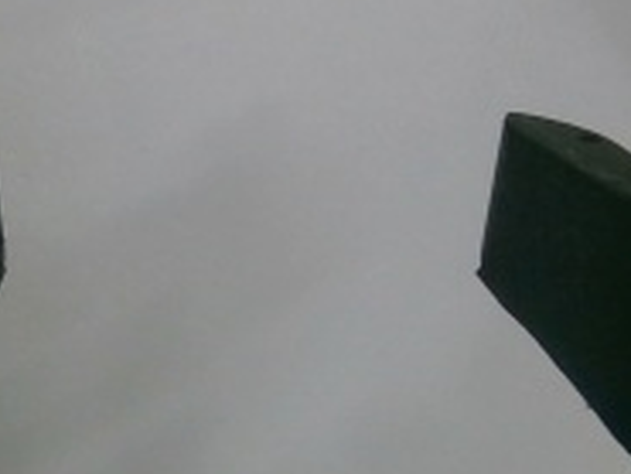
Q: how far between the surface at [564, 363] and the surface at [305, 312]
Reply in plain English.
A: The distance of the surface at [564, 363] from the surface at [305, 312] is about 81 millimeters.
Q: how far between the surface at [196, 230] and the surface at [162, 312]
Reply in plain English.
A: The distance of the surface at [196, 230] from the surface at [162, 312] is about 22 millimeters.
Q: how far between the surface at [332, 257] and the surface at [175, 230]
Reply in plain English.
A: The distance of the surface at [332, 257] from the surface at [175, 230] is about 39 millimeters.
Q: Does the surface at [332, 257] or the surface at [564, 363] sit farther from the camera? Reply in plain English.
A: Of the pair the surface at [332, 257] and the surface at [564, 363], the one farther out is the surface at [332, 257].
